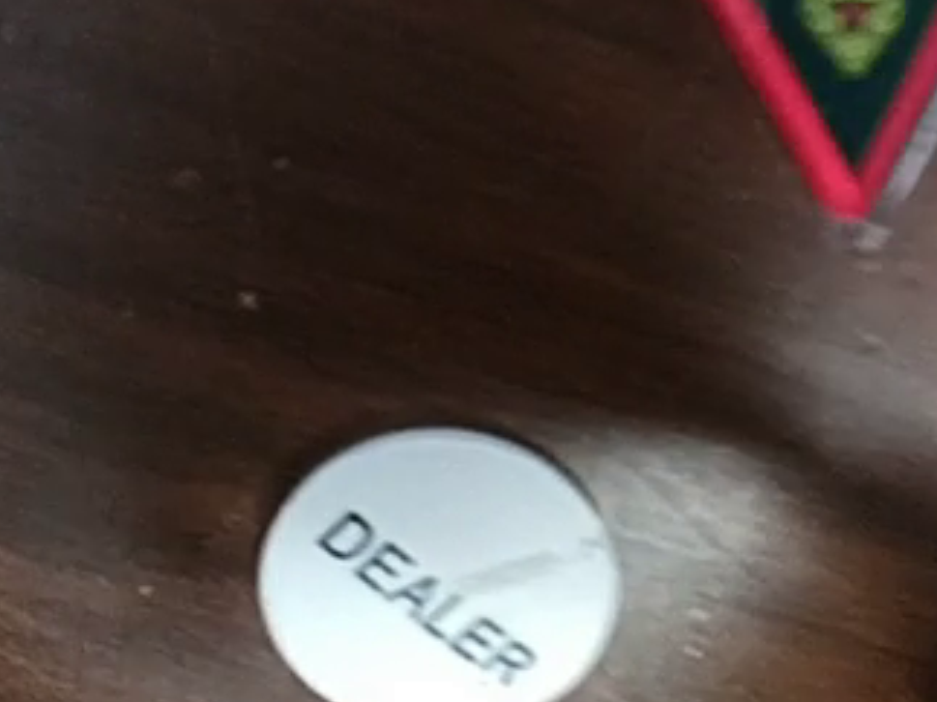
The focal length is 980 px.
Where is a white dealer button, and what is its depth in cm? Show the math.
Location: (436, 570)
Edge pixels: (259, 581), (619, 581)
Apparent size = 619 - 259 = 360 px
Real size ≈ 4.8 cm
Depth = focal length × real size / apparent size = 980 × 4.8 / 360 = 13.1 cm
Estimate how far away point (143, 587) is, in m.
0.120
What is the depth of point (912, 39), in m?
0.113
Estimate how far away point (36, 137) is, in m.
0.102
